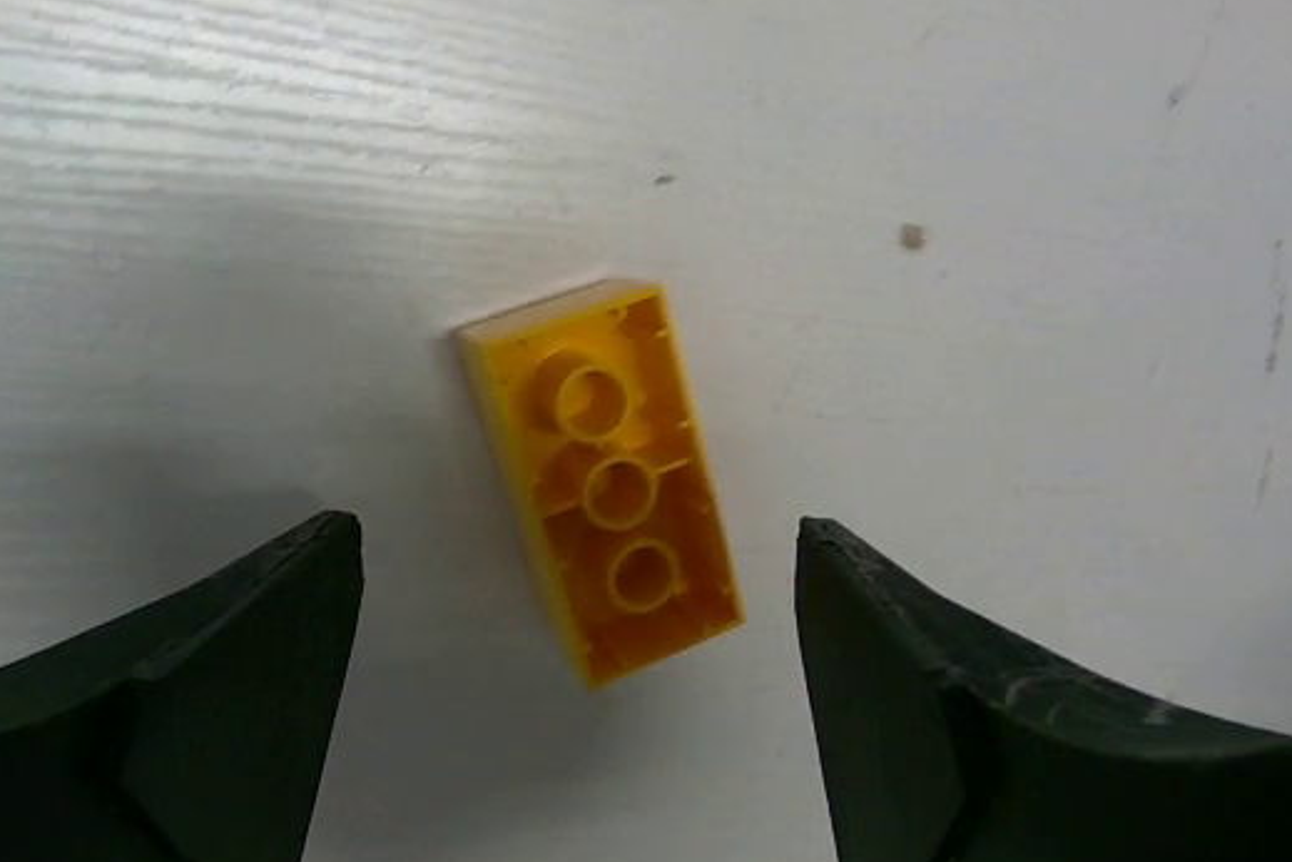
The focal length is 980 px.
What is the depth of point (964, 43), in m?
0.19
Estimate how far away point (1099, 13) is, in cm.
20.3
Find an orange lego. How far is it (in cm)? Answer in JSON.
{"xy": [573, 369], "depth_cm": 15.7}
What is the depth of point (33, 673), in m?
0.08
